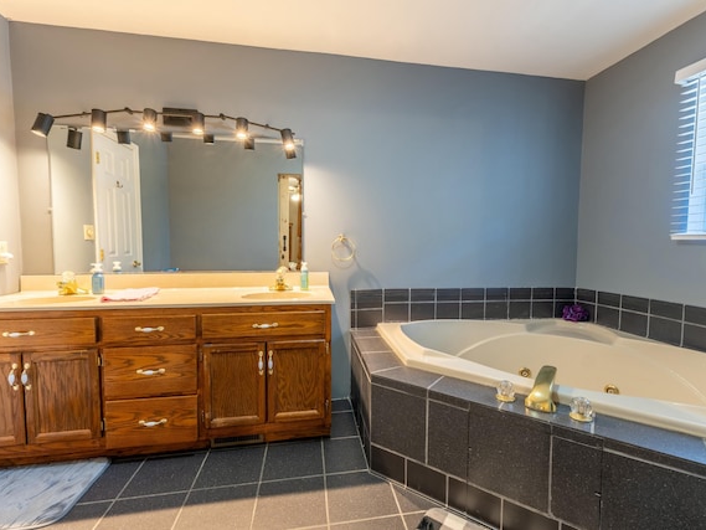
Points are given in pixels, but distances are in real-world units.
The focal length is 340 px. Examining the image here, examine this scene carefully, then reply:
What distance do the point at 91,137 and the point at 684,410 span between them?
3149 millimetres

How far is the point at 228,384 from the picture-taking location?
1803mm

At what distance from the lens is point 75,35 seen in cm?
207

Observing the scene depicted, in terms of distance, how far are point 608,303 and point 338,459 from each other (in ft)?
6.63

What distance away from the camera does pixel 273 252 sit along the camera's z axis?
7.50 ft

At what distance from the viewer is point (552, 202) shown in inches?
96.8

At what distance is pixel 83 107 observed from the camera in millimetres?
2110

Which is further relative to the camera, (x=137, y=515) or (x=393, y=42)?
(x=393, y=42)

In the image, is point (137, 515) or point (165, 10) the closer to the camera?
point (137, 515)

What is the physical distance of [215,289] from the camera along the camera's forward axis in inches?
86.5

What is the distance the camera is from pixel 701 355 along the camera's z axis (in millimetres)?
1604

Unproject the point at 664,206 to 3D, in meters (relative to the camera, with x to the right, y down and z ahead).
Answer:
(1.81, -0.34, 1.87)

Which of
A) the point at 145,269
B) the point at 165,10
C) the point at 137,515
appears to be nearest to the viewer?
the point at 137,515

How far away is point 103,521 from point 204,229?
1.49 metres

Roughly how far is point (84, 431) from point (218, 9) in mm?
2225

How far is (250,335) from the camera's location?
181 cm

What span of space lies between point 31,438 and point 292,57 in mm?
2486

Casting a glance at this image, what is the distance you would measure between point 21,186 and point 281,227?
1.48 m

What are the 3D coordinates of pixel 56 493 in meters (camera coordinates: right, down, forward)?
(-1.27, 0.99, 1.54)

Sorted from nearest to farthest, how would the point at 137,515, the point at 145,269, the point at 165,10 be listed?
the point at 137,515
the point at 165,10
the point at 145,269

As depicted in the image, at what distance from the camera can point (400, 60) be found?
7.44 ft

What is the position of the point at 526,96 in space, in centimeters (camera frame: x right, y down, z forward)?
(126, -121, 238)

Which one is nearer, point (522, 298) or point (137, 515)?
point (137, 515)
